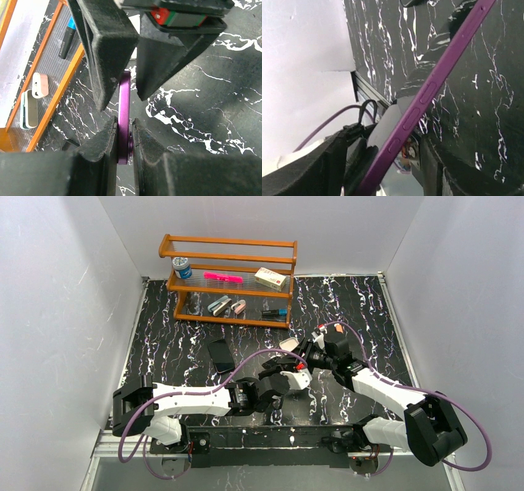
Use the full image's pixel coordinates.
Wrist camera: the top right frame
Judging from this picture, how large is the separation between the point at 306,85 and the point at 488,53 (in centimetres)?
59.1

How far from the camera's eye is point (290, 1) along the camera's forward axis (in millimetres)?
676

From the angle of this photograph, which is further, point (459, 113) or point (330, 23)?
point (330, 23)

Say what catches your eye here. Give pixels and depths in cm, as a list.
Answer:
- purple phone [446,58]: 13.1 cm

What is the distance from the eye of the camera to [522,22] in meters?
0.212

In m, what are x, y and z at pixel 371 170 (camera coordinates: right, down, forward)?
(-0.010, 0.033, 0.130)

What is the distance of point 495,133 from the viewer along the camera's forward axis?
0.914ft

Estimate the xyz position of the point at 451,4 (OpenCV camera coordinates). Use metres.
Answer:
(0.059, -0.095, 0.289)

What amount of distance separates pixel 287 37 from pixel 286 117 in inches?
8.35

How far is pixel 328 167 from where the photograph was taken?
0.370ft

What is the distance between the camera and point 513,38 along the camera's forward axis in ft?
0.740

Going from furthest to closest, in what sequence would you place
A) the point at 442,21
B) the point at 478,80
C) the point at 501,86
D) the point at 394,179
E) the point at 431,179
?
the point at 394,179 → the point at 442,21 → the point at 478,80 → the point at 501,86 → the point at 431,179

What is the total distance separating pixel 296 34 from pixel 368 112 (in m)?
0.263

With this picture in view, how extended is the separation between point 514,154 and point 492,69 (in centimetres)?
8.1

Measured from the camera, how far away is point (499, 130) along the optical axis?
273 mm

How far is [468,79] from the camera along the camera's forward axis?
298 millimetres

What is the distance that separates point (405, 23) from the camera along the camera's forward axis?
40.2 centimetres

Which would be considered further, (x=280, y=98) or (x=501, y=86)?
(x=280, y=98)
